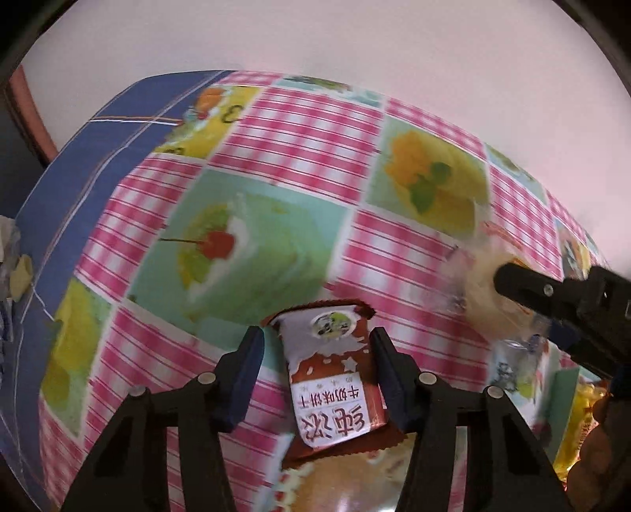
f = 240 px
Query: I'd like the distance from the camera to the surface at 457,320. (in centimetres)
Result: 13.6 cm.
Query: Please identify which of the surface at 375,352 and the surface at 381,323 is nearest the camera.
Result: The surface at 375,352.
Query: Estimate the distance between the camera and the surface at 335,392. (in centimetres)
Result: 9.2 cm.
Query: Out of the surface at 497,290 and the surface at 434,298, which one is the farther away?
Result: The surface at 434,298.
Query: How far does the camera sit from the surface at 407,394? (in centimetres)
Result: 6.8 cm.
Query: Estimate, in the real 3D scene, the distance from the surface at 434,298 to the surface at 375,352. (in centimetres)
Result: 6.7 cm.
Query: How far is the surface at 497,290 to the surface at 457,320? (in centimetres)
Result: 3.7 cm.
